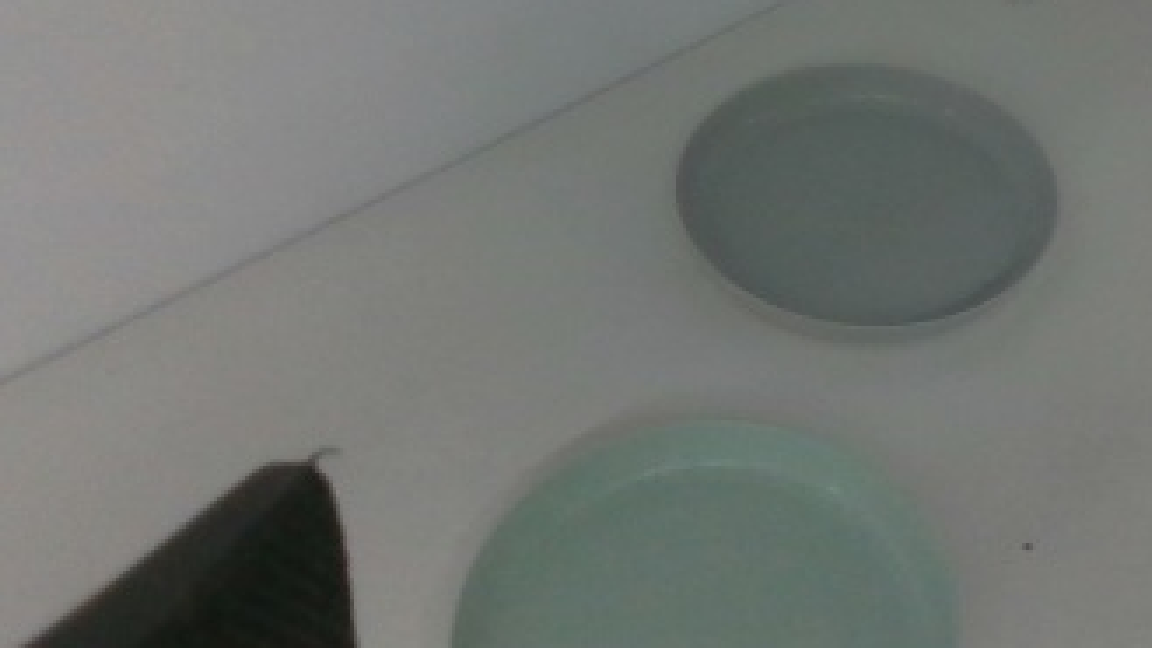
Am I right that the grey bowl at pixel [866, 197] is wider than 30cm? No
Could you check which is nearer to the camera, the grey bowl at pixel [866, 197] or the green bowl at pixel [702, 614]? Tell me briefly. Looks like the green bowl.
